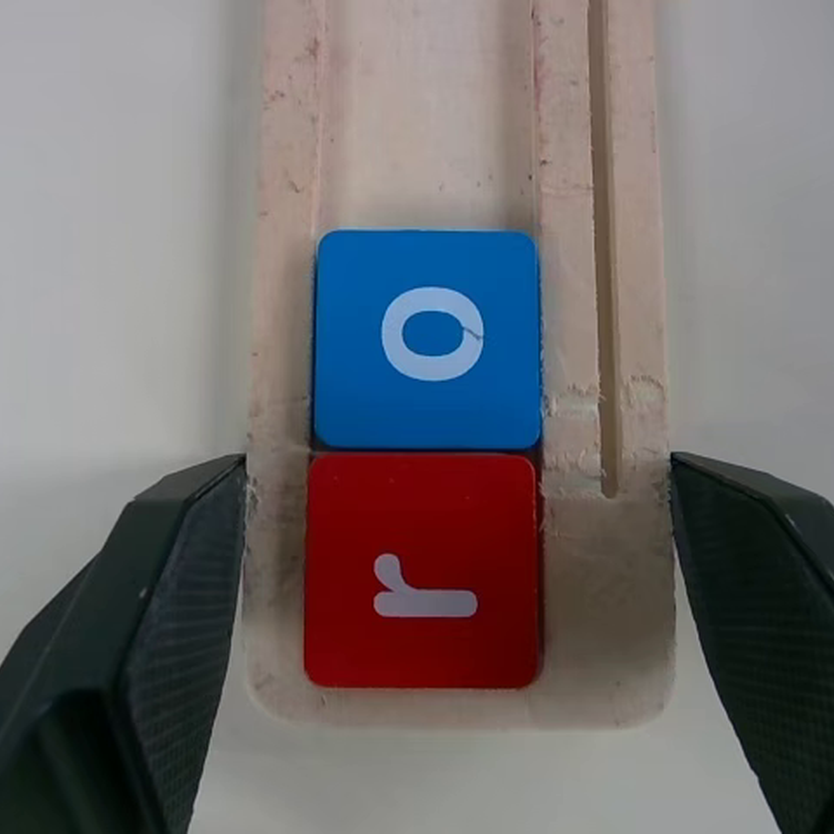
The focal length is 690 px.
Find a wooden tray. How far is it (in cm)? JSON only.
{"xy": [419, 113], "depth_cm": 10.9}
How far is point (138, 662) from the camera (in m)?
0.06
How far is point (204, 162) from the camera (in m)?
0.12
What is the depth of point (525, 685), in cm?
9.0
